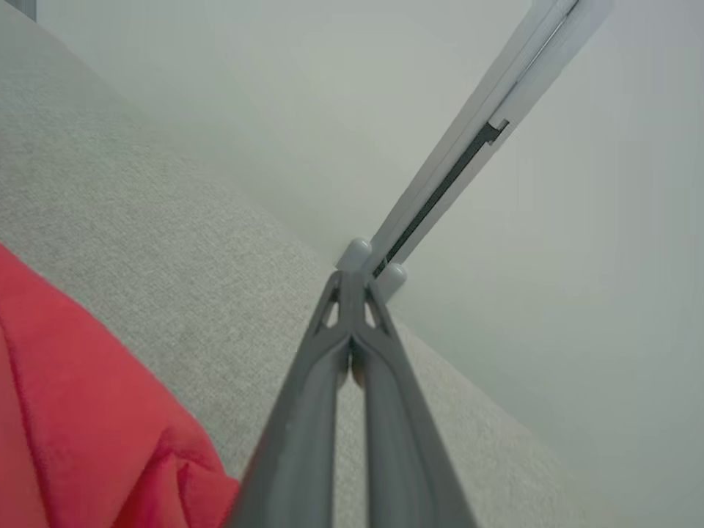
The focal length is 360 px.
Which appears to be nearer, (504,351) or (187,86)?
(504,351)

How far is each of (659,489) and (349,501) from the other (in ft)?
2.059

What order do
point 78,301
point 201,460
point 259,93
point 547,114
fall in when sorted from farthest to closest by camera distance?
1. point 259,93
2. point 547,114
3. point 78,301
4. point 201,460

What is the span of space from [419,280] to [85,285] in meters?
0.480

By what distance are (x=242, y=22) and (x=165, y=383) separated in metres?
0.589

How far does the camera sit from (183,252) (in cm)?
24.1

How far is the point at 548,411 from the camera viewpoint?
57.0 cm

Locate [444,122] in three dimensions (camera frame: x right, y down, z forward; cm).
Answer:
(12.5, -19.2, 48.4)

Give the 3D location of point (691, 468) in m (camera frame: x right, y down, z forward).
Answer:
(0.491, 0.296, 0.492)

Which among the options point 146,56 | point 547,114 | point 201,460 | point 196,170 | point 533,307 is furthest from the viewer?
point 146,56

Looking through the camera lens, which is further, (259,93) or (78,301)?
(259,93)

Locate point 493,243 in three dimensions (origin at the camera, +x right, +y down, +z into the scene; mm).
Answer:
(204, -30, 517)

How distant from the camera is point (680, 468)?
50.0 cm

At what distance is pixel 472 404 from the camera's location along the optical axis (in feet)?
0.953

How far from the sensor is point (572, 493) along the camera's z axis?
10.78 inches

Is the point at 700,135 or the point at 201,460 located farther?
the point at 700,135

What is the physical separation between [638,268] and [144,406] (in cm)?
54.1

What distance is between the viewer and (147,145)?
31.9 centimetres

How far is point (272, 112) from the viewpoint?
593mm

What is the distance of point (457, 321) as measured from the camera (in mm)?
591

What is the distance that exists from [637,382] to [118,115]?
0.708m

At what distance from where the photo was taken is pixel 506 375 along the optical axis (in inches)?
22.97

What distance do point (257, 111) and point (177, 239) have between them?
432mm
